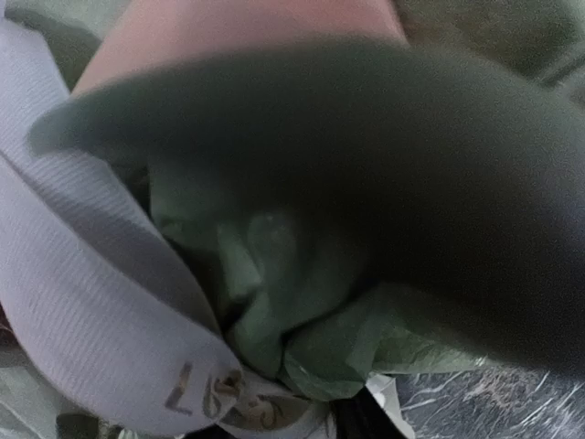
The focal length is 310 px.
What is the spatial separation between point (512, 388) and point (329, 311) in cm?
19.0

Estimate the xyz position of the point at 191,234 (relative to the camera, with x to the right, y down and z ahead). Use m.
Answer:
(-0.022, 0.003, 0.071)

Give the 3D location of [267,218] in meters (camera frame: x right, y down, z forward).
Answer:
(-0.004, -0.001, 0.069)

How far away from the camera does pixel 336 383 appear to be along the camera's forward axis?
0.231 ft

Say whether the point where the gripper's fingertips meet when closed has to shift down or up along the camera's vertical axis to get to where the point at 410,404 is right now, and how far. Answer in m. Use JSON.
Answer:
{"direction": "down", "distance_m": 0.043}

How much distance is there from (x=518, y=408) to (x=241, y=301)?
0.836 feet

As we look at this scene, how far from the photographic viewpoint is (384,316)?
0.07m

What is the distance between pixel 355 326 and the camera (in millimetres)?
70

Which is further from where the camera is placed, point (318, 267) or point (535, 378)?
point (535, 378)

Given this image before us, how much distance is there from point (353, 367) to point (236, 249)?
4.0 centimetres

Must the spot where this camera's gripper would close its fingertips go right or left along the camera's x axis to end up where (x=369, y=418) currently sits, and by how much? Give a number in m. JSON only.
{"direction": "right", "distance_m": 0.018}

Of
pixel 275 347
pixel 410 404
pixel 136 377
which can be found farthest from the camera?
pixel 410 404

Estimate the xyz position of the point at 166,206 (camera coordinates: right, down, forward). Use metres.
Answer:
(-0.027, -0.003, 0.070)

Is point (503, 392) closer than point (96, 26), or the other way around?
point (96, 26)

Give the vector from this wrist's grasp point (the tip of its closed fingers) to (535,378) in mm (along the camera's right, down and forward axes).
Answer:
(178, 60, 63)

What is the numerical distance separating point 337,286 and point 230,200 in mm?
31

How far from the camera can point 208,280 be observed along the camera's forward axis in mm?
72

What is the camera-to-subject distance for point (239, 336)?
7.1 cm

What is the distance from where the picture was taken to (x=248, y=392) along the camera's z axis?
0.07 meters

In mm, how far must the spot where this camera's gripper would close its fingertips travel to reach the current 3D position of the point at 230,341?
36

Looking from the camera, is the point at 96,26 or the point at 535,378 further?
the point at 535,378

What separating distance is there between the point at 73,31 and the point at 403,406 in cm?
21.1

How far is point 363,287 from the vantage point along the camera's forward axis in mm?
70

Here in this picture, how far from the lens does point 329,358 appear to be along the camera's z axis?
0.07 m

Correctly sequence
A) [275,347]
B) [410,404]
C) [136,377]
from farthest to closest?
[410,404]
[275,347]
[136,377]

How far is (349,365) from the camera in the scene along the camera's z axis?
7.0 cm
